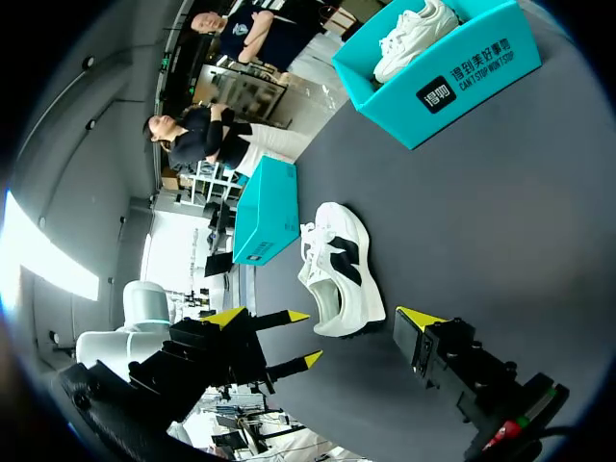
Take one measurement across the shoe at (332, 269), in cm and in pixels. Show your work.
Real span: about 13.2 cm
Edge pixels: (298, 277), (367, 262)
Span in pixels = sqrt((367 - 298)^2 + (277 - 262)^2) = 71 px
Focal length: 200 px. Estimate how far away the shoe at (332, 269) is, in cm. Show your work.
Depth = focal length * real span / span in pixels = 200 * 13.2 / 71 = 37.2 cm
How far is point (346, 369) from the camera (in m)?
0.378
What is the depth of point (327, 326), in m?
0.300
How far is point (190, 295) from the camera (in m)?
1.459
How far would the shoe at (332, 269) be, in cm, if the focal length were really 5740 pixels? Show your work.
Depth = focal length * real span / span in pixels = 5740 * 13.2 / 71 = 1067.2 cm
